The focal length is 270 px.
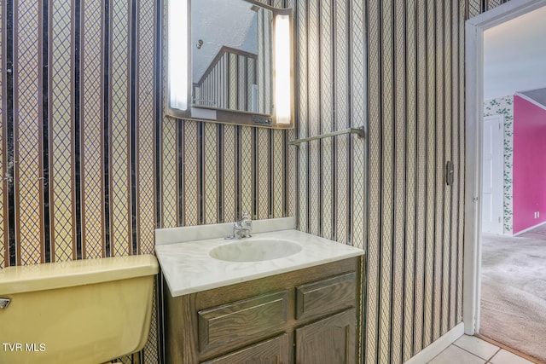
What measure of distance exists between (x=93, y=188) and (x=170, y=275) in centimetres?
56

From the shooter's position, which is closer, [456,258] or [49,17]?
[49,17]

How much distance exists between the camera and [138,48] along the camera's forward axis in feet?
4.00

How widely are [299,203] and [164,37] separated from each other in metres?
1.08

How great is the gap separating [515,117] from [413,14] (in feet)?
14.3

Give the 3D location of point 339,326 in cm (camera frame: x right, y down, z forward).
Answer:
(27, 58, 110)

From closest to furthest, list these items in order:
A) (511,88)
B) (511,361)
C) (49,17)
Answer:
(49,17) → (511,361) → (511,88)

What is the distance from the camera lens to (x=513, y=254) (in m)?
3.41

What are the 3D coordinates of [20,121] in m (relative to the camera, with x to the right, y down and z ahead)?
(-0.94, -0.23, 1.02)

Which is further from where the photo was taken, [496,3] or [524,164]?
[524,164]

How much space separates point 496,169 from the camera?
4.52 meters

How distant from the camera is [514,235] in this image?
4.43 meters

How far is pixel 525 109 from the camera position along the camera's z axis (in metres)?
4.64

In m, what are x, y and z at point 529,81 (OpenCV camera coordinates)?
(3.64, -1.43, 3.88)

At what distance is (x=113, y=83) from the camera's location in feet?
3.83

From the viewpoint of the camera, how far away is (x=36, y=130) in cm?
105

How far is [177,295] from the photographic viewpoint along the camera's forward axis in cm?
77

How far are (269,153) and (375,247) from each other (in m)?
0.74

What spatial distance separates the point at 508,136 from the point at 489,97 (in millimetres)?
763

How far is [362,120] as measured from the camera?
1.21 meters

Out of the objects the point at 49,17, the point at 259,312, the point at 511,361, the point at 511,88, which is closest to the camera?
the point at 259,312

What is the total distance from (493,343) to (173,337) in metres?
1.90

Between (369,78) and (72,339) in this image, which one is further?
(369,78)
